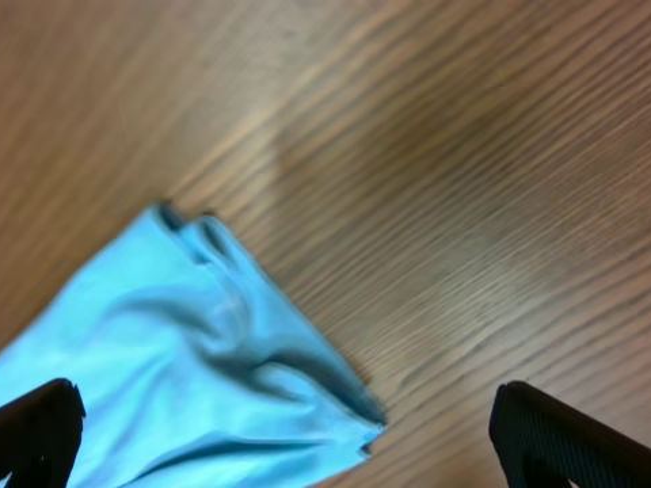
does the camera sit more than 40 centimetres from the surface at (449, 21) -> no
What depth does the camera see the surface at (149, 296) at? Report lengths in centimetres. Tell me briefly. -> The range from the camera to the surface at (149, 296) is 24.2 centimetres.
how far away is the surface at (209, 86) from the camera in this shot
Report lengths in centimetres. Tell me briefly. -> The surface at (209, 86) appears at a camera distance of 20.7 centimetres.
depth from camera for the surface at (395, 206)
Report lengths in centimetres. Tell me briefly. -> Measured from the camera, the surface at (395, 206) is 22.3 centimetres away.
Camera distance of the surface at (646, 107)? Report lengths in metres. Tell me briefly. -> The surface at (646, 107) sits 0.202 metres from the camera.
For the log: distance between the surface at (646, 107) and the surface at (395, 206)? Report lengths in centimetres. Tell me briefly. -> The 3D distance between the surface at (646, 107) and the surface at (395, 206) comes to 11.4 centimetres.
